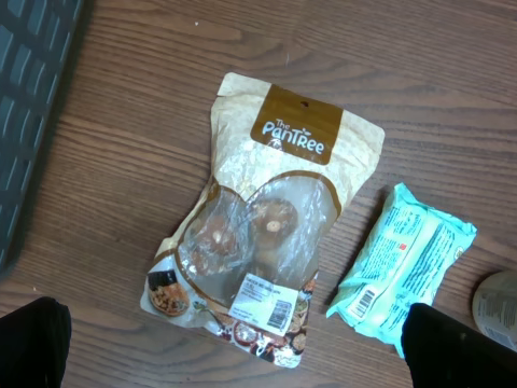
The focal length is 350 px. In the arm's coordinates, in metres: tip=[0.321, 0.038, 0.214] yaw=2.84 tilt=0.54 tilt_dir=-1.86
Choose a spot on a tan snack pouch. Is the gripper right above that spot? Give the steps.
Tan snack pouch: at (229, 280)
Going straight down, the gripper lands at: (231, 255)
Error right in the image ≈ -0.001 m
Error up in the image ≈ -0.019 m
Image right, in the arm's axes = (cos(yaw), sin(yaw)) = (cos(2.84), sin(2.84)) = (-0.955, 0.297)
Image up, in the arm's axes = (-sin(yaw), cos(yaw)) = (-0.297, -0.955)
Move = error right × image right + error up × image up = -0.001 × (-0.955, 0.297) + (-0.019) × (-0.297, -0.955) = (0.007, 0.018) m
New position = tip + move = (0.321, 0.038) + (0.007, 0.018) = (0.328, 0.056) m
Distance to move = √(0.007² + 0.018²) = 0.019 m
Lined up (within 0.02 m)? 0.019 < 0.02, so yes
